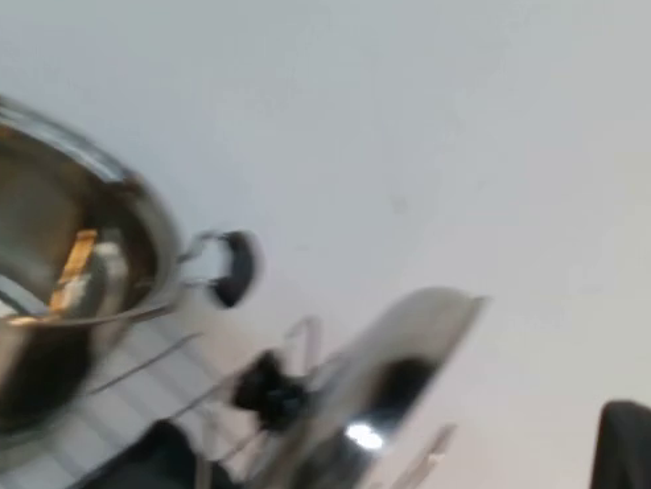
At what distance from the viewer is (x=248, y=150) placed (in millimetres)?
633

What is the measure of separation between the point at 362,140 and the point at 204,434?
241 millimetres

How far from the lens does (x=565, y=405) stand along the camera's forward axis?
0.566 m

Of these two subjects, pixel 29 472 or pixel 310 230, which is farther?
pixel 310 230

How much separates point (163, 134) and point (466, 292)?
0.278 meters

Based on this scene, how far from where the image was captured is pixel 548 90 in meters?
0.529

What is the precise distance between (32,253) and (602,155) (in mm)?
399

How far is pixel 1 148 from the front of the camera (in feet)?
1.823

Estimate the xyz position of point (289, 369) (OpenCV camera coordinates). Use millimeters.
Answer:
(-29, 103, 662)

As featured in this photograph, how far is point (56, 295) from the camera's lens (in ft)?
1.862

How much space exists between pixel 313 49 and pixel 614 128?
219 mm

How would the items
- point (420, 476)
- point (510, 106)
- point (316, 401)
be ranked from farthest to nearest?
point (420, 476) → point (510, 106) → point (316, 401)

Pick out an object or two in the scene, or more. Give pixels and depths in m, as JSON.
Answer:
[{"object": "lid", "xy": [366, 398], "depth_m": 0.341}, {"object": "rack", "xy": [184, 406], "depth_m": 0.588}]

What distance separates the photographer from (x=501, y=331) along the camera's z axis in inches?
22.53

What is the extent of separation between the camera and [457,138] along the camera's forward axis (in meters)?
0.558

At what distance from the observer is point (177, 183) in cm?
66.4

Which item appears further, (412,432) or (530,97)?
(412,432)

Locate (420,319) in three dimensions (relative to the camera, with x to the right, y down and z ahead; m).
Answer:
(0.046, 0.036, 0.387)
